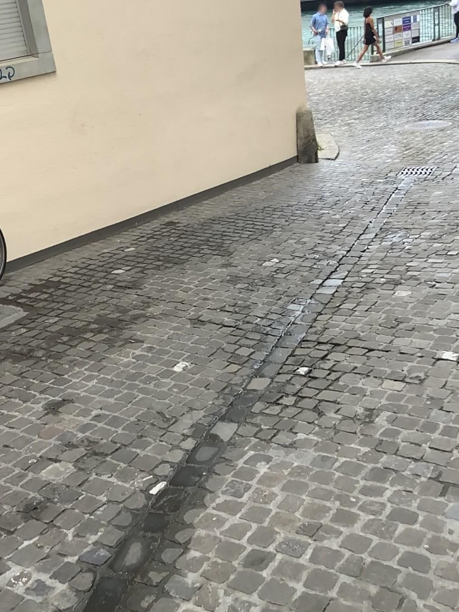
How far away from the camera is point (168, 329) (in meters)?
4.33

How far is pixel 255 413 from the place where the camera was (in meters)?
3.27

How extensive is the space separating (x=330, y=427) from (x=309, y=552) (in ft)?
2.69

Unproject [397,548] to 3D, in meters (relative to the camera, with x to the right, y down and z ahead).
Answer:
(0.53, 0.77, 2.29)

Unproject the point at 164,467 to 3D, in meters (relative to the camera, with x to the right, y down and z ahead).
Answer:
(-0.26, 0.66, 2.91)

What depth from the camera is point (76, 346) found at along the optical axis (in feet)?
13.8

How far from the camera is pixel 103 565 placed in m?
2.38

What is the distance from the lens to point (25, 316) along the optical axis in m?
4.74

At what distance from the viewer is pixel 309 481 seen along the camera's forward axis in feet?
8.90

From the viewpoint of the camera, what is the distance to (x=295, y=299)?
4604 mm

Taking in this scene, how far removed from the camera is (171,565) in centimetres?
235

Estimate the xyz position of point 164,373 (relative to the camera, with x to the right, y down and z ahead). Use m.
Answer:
(-0.34, 0.35, 3.77)

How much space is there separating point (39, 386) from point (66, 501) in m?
1.09

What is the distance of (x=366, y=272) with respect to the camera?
4899 millimetres
